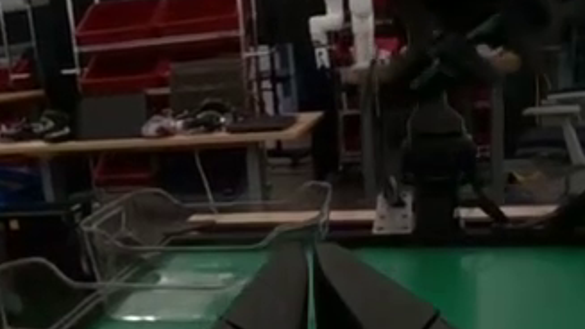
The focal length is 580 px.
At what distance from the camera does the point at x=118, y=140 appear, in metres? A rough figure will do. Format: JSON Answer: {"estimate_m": 2.7}
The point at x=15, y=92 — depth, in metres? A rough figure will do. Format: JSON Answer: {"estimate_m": 3.7}
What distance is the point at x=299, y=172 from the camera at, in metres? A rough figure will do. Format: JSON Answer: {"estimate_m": 3.6}
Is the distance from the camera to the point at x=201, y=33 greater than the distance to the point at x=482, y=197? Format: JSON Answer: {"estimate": true}
